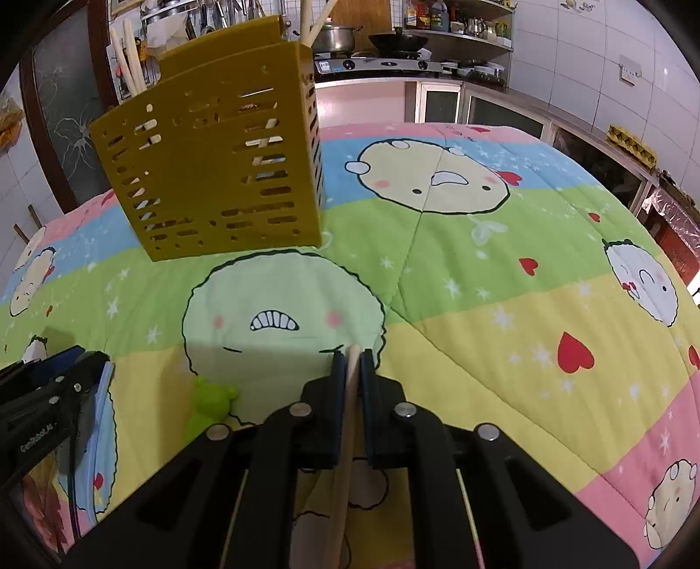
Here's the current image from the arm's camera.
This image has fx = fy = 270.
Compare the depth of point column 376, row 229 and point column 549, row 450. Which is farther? Point column 376, row 229
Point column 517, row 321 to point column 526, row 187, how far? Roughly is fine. 17 centimeters
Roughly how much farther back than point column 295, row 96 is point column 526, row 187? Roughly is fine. 10 centimeters
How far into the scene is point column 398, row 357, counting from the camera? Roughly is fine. 12 centimeters
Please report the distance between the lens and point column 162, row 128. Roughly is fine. 11 centimeters
